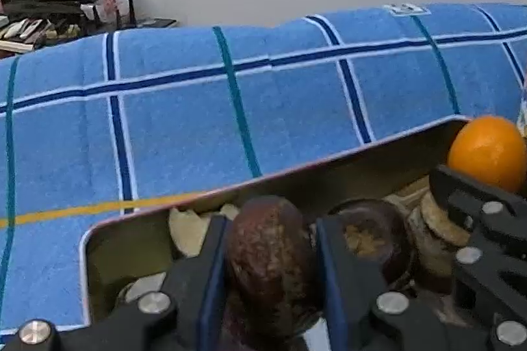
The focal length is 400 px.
the depth move for the blue checked cloth at column 135, row 114 to reach the dark purple fruit at column 272, row 263, relative to the camera, is closer
Left/right direction to push the blue checked cloth at column 135, row 114 to the dark purple fruit at column 272, row 263: right.
Toward the dark purple fruit at column 272, row 263, the blue checked cloth at column 135, row 114 must move in the image in this vertical direction: down.
